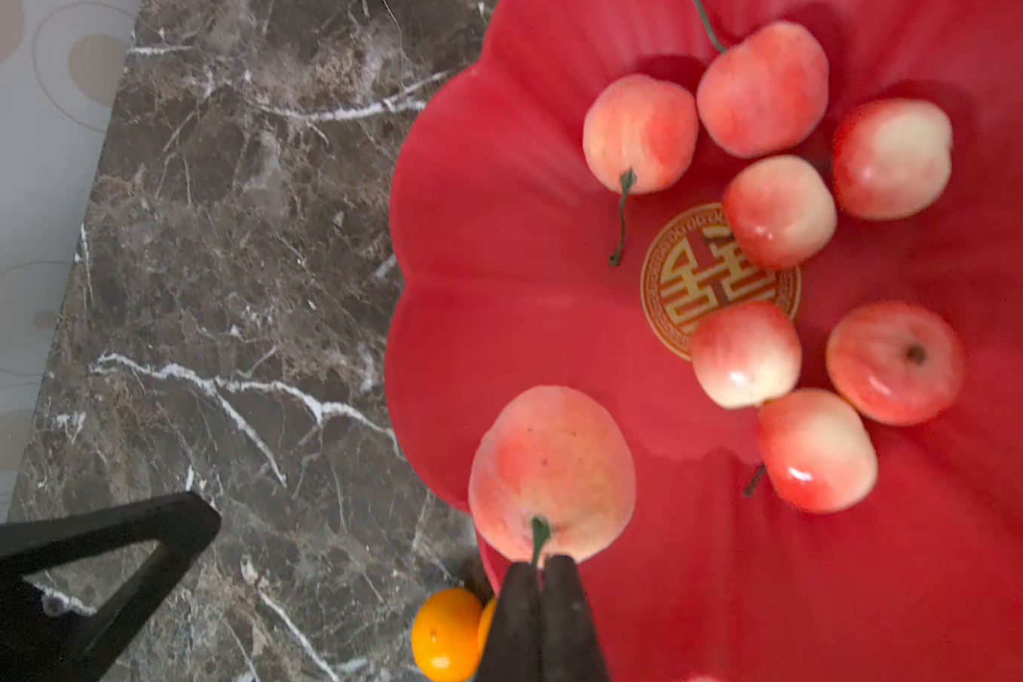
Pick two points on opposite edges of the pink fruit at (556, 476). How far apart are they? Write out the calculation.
Real span ≈ 4.0 cm
Opposite edges: (470, 476), (635, 476)
Span in the image = 635 - 470 = 165 px
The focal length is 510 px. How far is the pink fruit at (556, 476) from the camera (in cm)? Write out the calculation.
Depth = focal length · real span / span in the image = 510 · 4.0 / 165 = 12.4 cm
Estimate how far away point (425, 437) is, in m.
0.199
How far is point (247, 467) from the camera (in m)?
0.310
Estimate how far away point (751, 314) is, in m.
0.164
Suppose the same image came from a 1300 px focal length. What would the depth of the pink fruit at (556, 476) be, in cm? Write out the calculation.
Depth = focal length · real span / span in the image = 1300 · 4.0 / 165 = 31.5 cm
